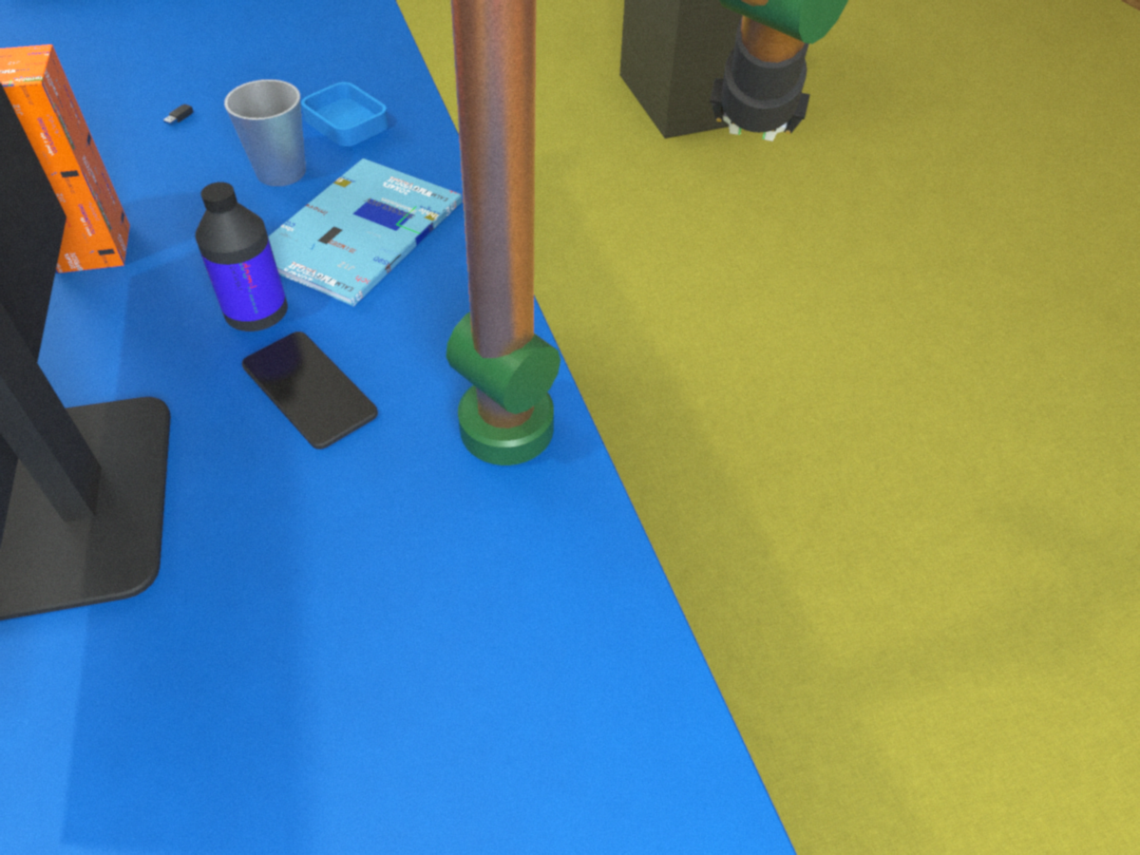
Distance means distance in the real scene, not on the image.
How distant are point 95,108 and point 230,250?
0.52 meters

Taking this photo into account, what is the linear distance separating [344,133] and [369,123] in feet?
0.12

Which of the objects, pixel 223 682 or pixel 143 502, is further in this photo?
pixel 143 502

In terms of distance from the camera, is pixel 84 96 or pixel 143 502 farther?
pixel 84 96

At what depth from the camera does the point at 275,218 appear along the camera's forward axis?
1.08m

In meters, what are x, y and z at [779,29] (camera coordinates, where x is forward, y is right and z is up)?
(0.666, 0.151, 0.286)

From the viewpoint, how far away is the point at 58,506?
77.9 cm

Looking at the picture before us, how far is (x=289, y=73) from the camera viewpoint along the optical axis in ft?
4.21

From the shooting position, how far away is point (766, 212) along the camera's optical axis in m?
2.54

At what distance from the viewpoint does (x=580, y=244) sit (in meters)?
2.44

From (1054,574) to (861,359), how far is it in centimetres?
63.7

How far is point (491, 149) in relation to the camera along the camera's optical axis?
620mm

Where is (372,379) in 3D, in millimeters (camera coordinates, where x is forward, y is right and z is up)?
(921, -196, 48)

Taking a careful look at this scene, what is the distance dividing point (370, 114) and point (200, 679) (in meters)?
0.79

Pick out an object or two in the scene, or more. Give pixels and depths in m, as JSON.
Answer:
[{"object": "cup", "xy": [273, 134], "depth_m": 1.056}, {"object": "phone", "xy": [310, 389], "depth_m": 0.899}]

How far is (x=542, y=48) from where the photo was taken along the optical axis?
308.2 centimetres

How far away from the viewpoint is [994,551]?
1.85 metres

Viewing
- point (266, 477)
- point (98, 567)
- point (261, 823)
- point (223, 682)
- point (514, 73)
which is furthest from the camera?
point (266, 477)
